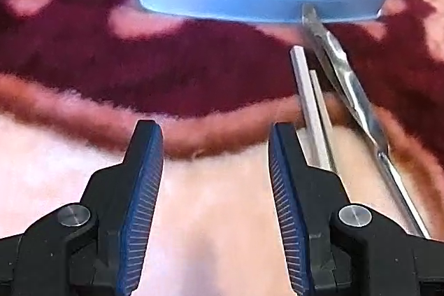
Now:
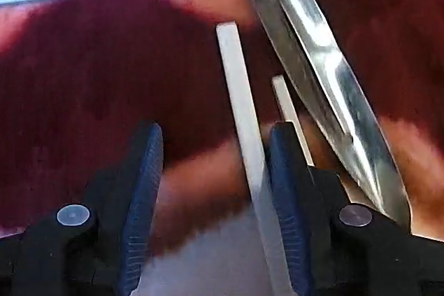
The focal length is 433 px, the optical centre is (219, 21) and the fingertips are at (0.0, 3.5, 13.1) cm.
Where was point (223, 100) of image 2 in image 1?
[292, 80]
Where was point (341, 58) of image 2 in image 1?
[352, 73]
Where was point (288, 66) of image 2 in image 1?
[326, 70]
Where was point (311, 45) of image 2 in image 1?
[337, 62]
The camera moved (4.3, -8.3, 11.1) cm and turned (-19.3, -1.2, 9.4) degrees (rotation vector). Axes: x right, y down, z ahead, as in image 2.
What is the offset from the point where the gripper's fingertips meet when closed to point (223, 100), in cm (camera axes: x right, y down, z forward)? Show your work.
Same point in image 1: (292, 80)
Lens distortion: small
Without the rotation = (292, 80) rotated by (19.3, 1.2, -9.4) degrees = (299, -81)
Shift in y = -81 - 100 = -181 px
Pixels from centre = -81 - 21 = -102 px
Depth = (focal length * move down - pixels from centre * move ahead) / shift = (433 * (-8.3) - (-102) * 11.1) / (-181) = (-3593.9 - (-1132.2)) / (-181) = -2461.7 / (-181) = 13.6 cm
Right of the camera = (x - centre x) * depth / focal length = (223 - 219) * 13.6 / 433 = 0.1 cm
Down from the camera = (y - centre y) * depth / focal length = (100 - 21) * 13.6 / 433 = 2.5 cm
Offset = (right, down, depth) - fingertips = (0.1, 2.5, 13.6) - (0.0, 3.5, 13.1) = (0.1, -1.0, 0.5) cm
Between the fingers? maybe
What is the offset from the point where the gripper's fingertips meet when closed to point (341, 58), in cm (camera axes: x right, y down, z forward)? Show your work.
Same point in image 1: (352, 73)
Lens distortion: small
Without the rotation = (352, 73) rotated by (19.3, 1.2, -9.4) degrees = (360, -98)
Shift in y = -98 - 58 = -156 px
Pixels from centre = -98 - 21 = -119 px
Depth = (focal length * move down - pixels from centre * move ahead) / shift = (433 * (-8.3) - (-119) * 11.1) / (-156) = (-3593.9 - (-1320.9)) / (-156) = -2273 / (-156) = 14.6 cm
Right of the camera = (x - centre x) * depth / focal length = (341 - 219) * 14.6 / 433 = 4.1 cm
Down from the camera = (y - centre y) * depth / focal length = (58 - 21) * 14.6 / 433 = 1.2 cm
Offset = (right, down, depth) - fingertips = (4.1, 1.2, 14.6) - (0.0, 3.5, 13.1) = (4.1, -2.3, 1.5) cm
Between the fingers? no
